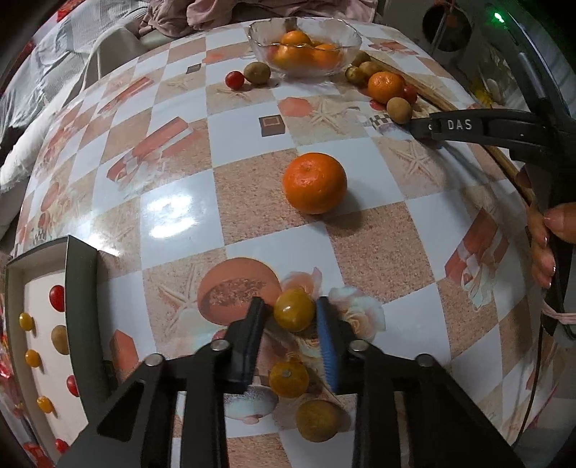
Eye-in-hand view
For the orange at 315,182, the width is 1.5in.
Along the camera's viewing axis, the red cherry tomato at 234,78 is 6.6in out.
